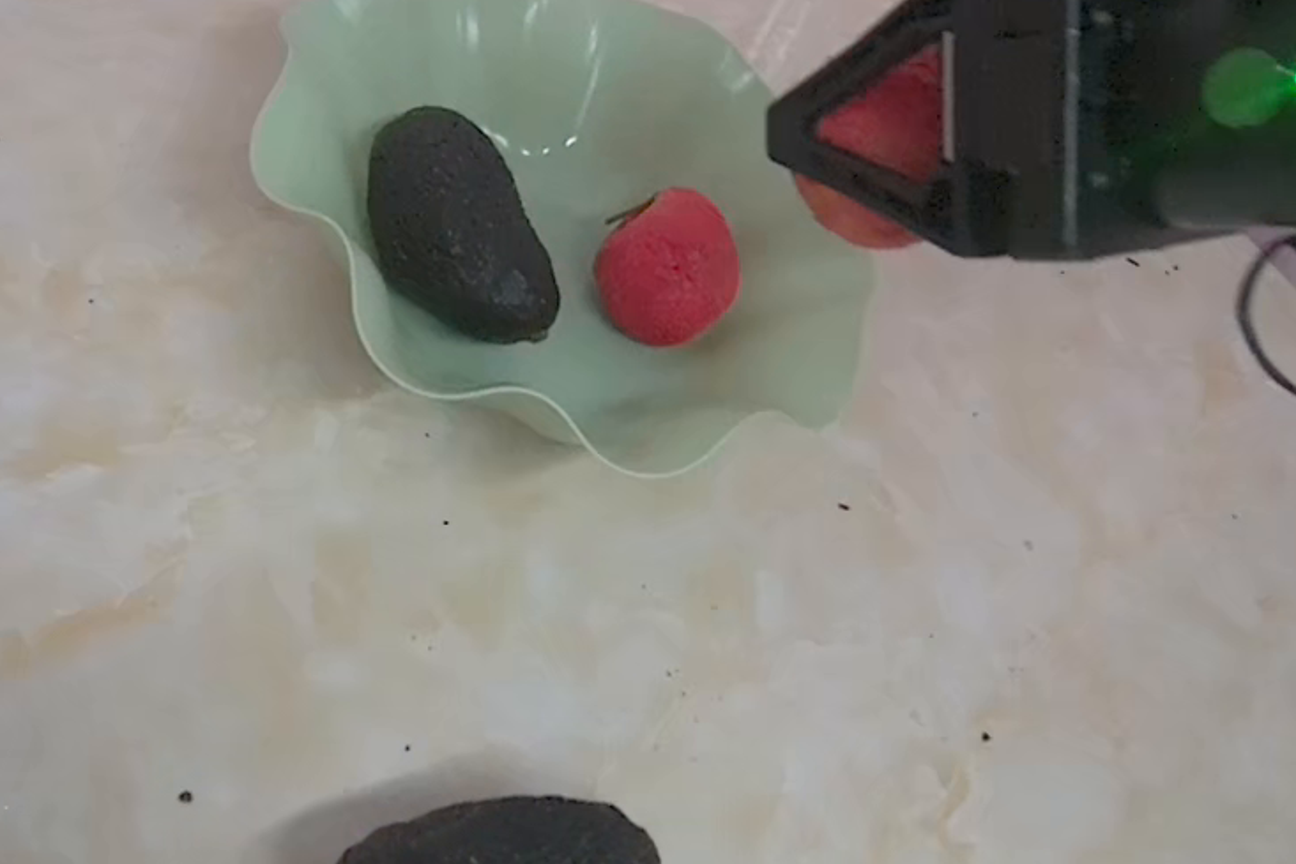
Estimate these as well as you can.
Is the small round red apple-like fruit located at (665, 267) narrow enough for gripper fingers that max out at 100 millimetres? yes
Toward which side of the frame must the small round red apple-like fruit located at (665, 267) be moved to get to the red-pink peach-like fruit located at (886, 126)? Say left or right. right
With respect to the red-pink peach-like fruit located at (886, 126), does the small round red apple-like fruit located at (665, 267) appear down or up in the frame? down
